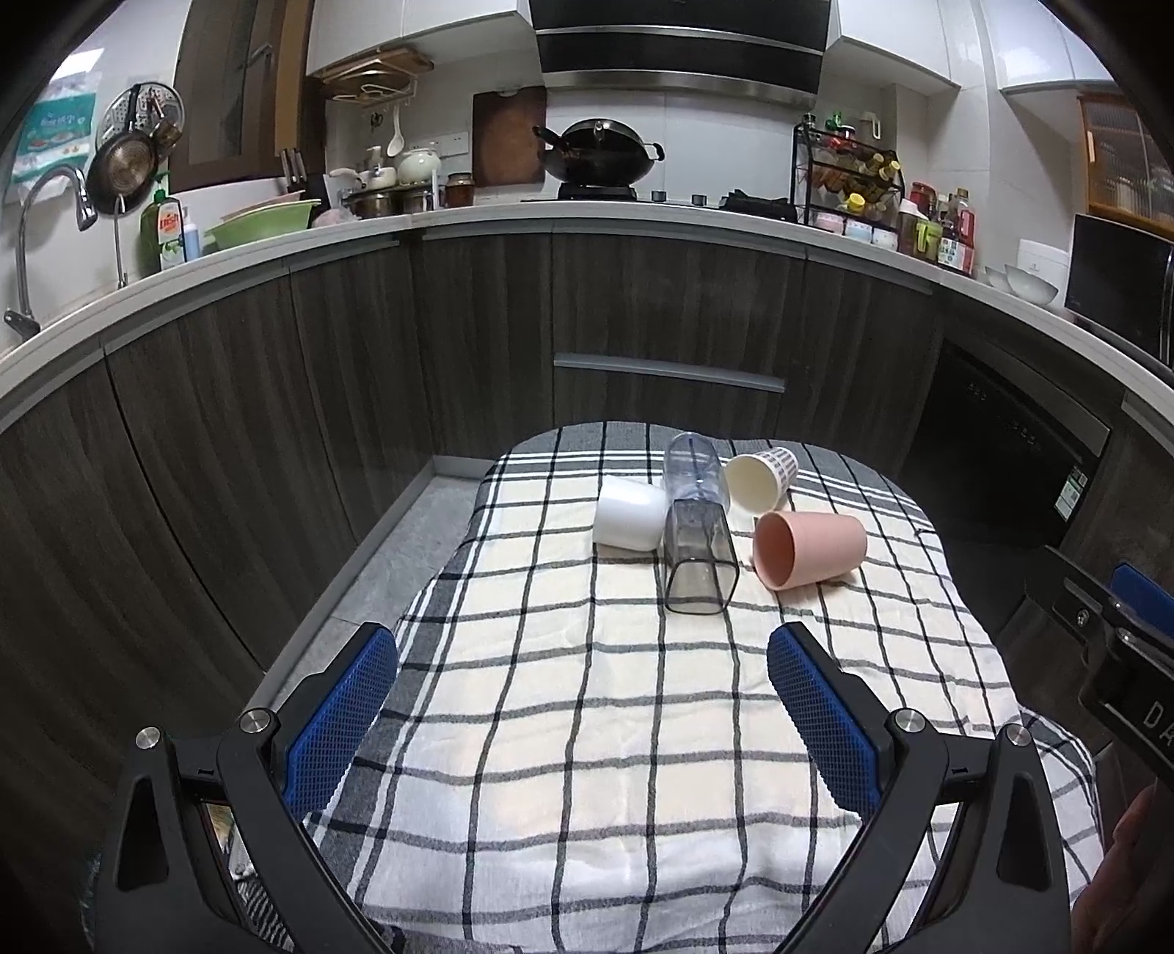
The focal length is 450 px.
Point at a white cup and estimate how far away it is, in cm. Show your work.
Location: (633, 508)
Edges: (596, 508), (664, 521)
Apparent size = sqrt((664 - 596)^2 + (521 - 508)^2) = 69 px
Real size: about 6.4 cm
Depth = focal length * real size / apparent size = 450 * 6.4 / 69 = 41.7 cm
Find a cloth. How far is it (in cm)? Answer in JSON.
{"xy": [580, 766], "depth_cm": 26.7}
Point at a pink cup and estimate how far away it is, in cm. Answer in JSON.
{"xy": [797, 548], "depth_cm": 36.2}
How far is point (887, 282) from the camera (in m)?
0.80
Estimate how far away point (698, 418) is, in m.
1.13
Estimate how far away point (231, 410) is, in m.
0.56
